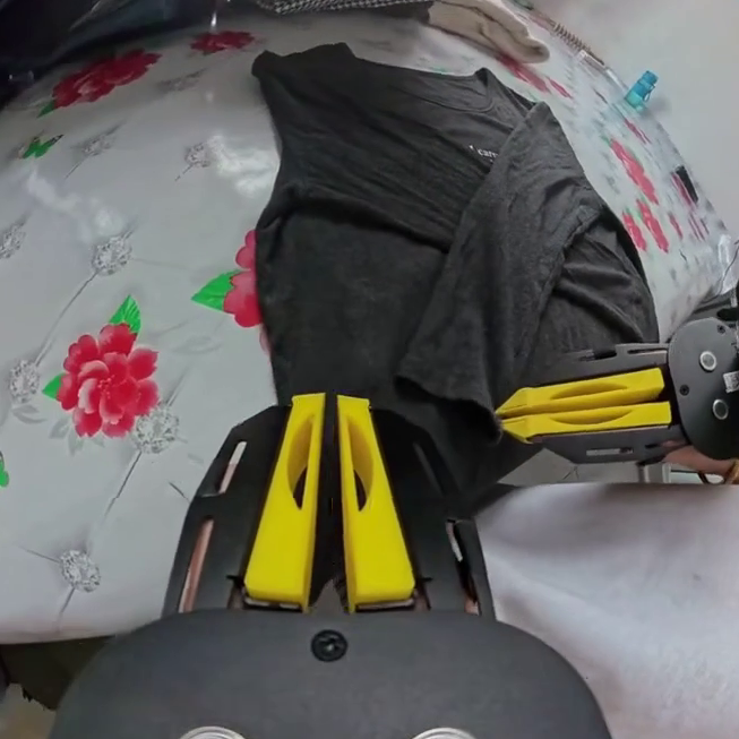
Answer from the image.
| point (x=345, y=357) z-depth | 22.5 cm |
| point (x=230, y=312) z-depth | 21.6 cm |
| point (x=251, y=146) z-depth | 24.6 cm |
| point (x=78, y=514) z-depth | 14.7 cm |
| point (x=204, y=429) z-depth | 19.2 cm |
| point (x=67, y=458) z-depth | 15.5 cm |
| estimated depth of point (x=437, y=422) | 23.9 cm |
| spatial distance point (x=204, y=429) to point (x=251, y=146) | 25.7 cm |
